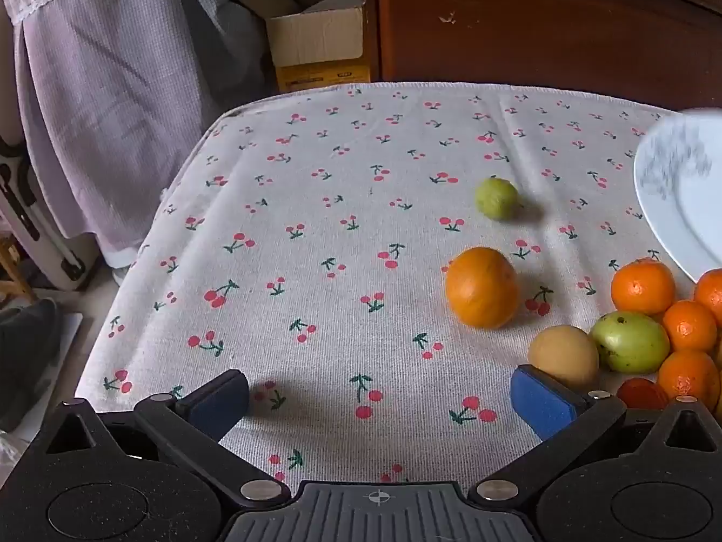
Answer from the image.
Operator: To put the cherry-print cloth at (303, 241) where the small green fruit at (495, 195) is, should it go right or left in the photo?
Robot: right
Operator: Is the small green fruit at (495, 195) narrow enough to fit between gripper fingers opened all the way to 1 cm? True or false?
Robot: false
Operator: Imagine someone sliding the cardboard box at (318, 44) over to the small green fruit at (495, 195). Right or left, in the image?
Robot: right
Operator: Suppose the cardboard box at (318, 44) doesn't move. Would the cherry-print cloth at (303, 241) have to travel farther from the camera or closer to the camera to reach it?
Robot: farther
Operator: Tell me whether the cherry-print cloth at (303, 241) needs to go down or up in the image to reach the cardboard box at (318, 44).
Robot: up
